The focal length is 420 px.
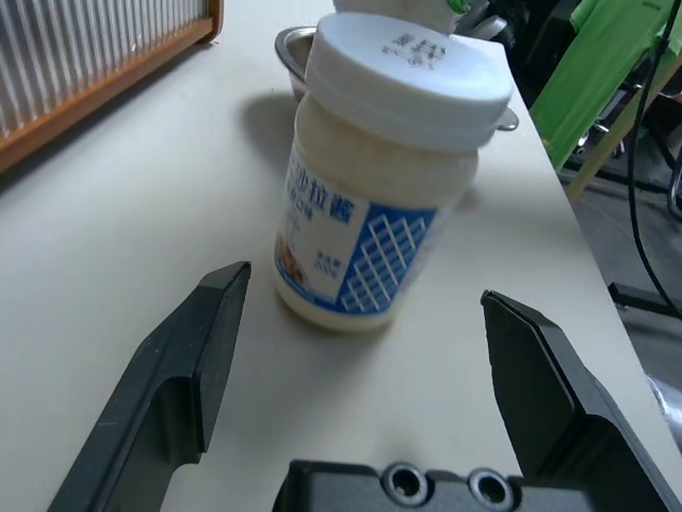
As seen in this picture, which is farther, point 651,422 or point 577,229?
point 577,229

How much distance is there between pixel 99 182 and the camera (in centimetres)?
20.3

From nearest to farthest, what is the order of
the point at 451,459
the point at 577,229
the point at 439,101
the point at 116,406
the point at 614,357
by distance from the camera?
1. the point at 116,406
2. the point at 439,101
3. the point at 451,459
4. the point at 614,357
5. the point at 577,229

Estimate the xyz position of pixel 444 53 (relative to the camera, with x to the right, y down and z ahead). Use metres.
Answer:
(0.031, -0.060, 0.123)

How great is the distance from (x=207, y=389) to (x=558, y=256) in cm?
23.2

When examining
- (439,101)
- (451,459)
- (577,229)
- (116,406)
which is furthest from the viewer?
(577,229)

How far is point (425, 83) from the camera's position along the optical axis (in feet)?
0.336

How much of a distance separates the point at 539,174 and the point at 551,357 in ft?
0.925

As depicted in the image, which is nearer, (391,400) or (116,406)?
(116,406)

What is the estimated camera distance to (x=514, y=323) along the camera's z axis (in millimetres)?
95

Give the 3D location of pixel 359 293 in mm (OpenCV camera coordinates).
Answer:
(6, 12, 144)

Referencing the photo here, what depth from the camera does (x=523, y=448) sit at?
8.5cm

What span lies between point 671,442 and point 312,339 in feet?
0.490

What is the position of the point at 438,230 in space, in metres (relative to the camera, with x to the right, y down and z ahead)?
(0.032, -0.009, 0.138)

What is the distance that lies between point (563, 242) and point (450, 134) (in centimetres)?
18.9

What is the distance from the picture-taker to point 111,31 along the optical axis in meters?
0.234

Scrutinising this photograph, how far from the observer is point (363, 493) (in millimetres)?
57

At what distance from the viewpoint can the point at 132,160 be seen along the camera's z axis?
223mm

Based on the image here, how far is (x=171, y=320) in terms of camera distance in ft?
0.258

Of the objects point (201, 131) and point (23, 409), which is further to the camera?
point (201, 131)

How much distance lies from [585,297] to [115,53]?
29.8 cm

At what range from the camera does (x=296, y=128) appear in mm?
129

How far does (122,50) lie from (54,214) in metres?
0.124
